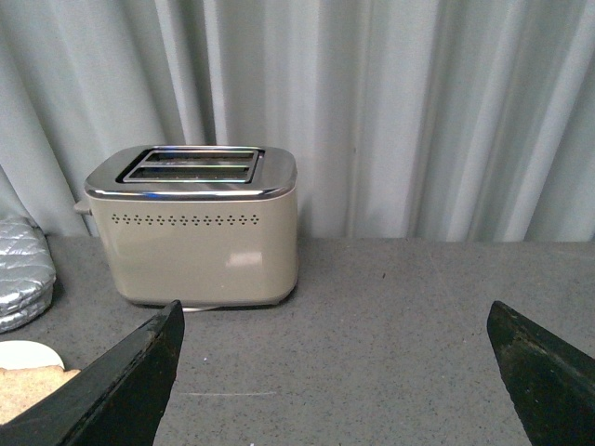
The camera is staying still. Which way should the toaster move so it's centred from side to side in the photo? right
Which way must the toaster move to reach the bread, left or right? left
Up or down: which image direction moves the gripper away from the bread? up
